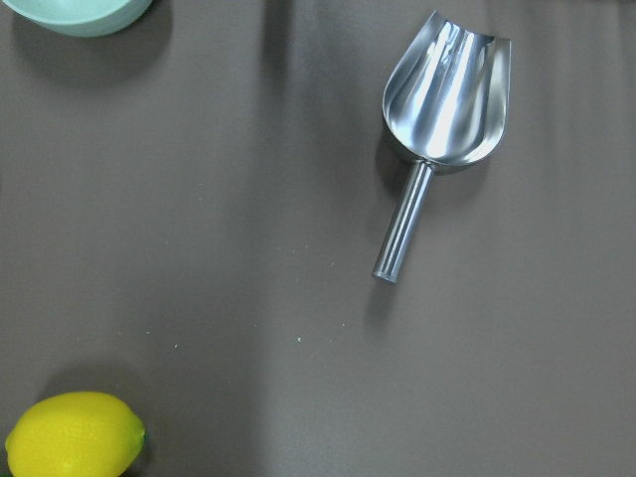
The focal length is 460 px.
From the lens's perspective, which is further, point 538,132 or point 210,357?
point 538,132

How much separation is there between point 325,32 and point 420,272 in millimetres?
221

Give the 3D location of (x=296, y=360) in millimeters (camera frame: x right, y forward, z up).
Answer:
(-18, 363, -97)

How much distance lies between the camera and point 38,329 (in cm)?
36.0

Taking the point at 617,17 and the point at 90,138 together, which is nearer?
the point at 90,138

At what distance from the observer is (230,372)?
1.183 ft

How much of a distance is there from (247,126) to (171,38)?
10.2 cm

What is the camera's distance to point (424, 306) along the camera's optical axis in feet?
1.22

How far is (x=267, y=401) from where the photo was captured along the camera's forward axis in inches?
14.13

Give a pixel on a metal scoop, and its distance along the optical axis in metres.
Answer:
(447, 94), 0.370 metres

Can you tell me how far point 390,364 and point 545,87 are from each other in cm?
27.0

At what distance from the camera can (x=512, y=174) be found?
386mm

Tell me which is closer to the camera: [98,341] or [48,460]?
[48,460]

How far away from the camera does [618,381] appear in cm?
36.9

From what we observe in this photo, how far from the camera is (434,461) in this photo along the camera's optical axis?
1.173 feet

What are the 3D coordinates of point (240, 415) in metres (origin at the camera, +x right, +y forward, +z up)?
(-0.061, 0.357, -0.139)

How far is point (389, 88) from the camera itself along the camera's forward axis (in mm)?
353

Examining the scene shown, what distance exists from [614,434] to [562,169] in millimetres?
218
